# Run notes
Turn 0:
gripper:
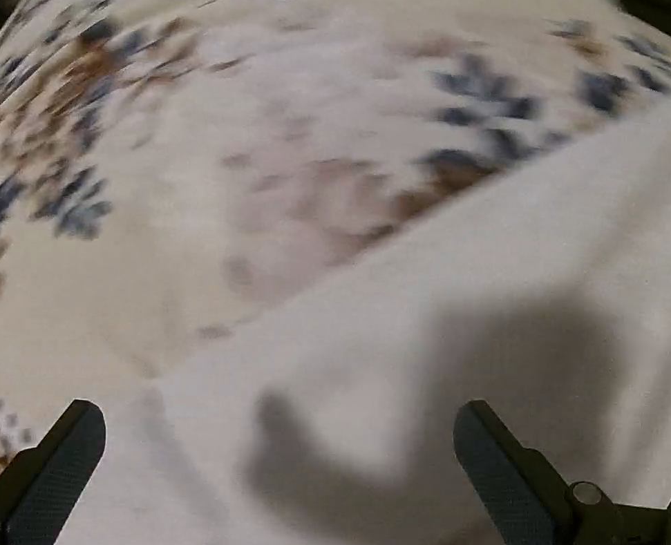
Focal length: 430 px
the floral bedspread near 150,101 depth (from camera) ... 0.287 m
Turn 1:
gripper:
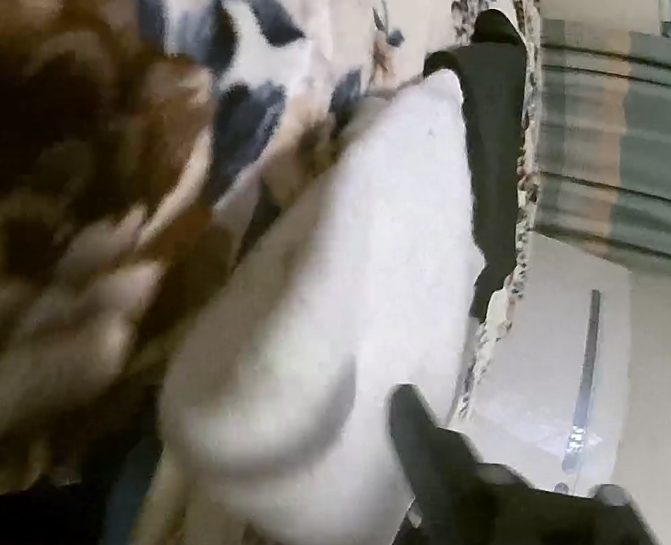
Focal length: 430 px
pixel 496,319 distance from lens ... 0.839 m
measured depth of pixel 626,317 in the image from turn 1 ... 1.210 m
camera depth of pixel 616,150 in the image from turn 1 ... 1.201 m
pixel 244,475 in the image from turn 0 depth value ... 0.179 m
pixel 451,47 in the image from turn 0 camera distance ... 0.256 m
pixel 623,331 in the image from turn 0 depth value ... 0.159 m
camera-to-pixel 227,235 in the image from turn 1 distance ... 0.133 m
